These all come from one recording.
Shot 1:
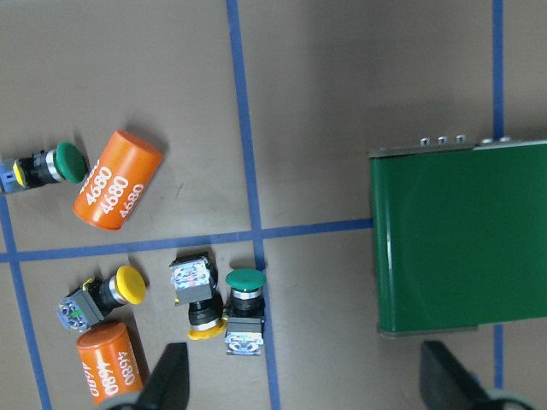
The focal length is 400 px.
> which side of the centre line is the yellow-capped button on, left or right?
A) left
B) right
A
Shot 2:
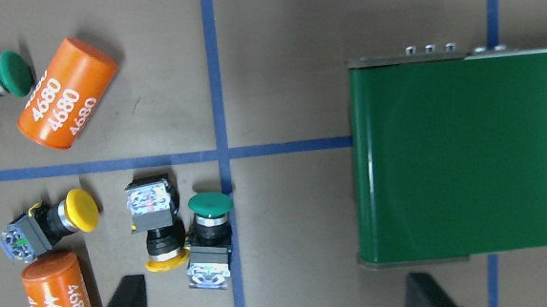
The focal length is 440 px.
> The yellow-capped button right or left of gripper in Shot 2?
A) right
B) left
B
